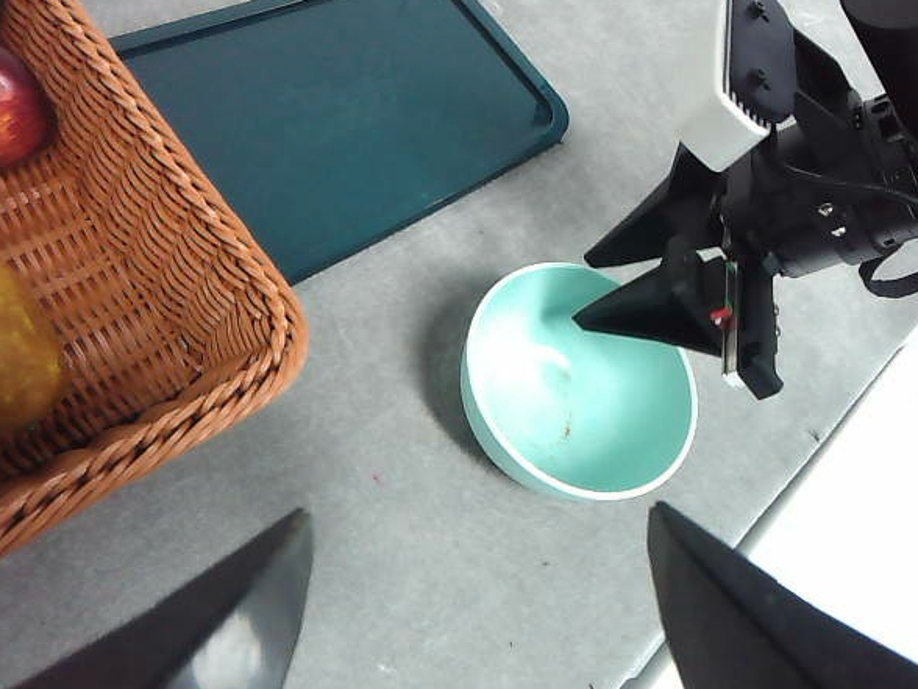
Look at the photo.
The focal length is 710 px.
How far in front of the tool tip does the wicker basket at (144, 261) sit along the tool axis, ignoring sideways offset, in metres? 0.206
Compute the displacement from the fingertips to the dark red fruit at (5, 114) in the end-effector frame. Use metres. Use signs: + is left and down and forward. [0.192, -0.062, 0.195]
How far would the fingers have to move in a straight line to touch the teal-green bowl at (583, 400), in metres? 0.278
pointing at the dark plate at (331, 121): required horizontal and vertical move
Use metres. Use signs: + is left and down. [0.088, -0.054]
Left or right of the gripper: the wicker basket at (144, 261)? left
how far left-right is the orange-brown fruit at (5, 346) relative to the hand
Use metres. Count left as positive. 0.168
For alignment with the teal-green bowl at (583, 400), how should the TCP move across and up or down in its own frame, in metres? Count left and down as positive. [-0.055, 0.091]
